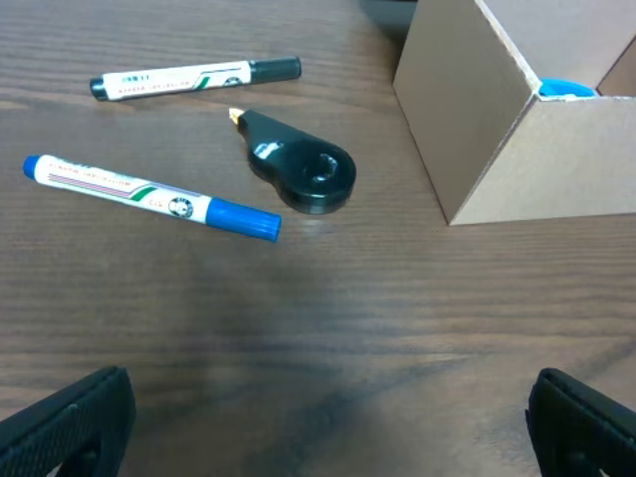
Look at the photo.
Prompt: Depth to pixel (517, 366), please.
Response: That's 216 mm.

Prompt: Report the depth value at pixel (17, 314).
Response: 200 mm from the camera.

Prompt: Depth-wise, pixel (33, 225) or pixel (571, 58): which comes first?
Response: Pixel (33, 225), by the look of it.

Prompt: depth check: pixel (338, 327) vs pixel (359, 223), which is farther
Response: I'd go with pixel (359, 223).

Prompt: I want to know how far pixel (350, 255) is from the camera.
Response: About 241 mm.

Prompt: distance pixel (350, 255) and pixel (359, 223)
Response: Just about 23 mm.

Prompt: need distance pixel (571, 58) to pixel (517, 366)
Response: Roughly 260 mm in a straight line.

